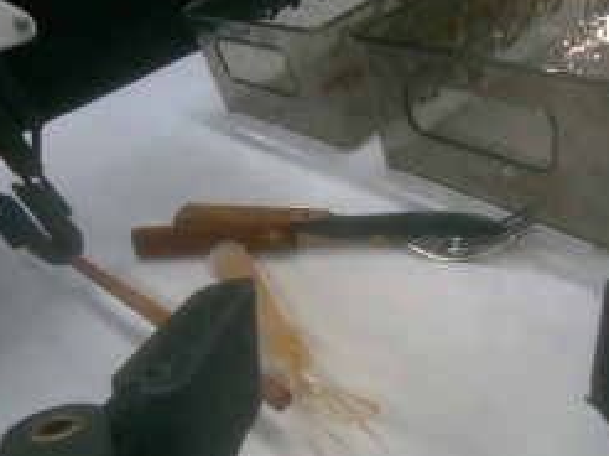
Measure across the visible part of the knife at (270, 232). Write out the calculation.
Physical span ≈ 19.5 cm
Edges: (132, 240), (498, 220)
Apparent span = sqrt((498 - 132)^2 + (240 - 220)^2) = 367 px
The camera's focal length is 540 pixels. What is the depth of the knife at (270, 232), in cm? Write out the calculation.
Distance from the camera = focal length * physical span / apparent span = 540 * 19.5 / 367 = 28.7 cm
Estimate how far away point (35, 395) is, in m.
0.240
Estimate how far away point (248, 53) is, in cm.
34.4
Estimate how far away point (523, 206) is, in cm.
25.1
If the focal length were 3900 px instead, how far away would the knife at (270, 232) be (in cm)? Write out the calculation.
Distance from the camera = focal length * physical span / apparent span = 3900 * 19.5 / 367 = 207.2 cm
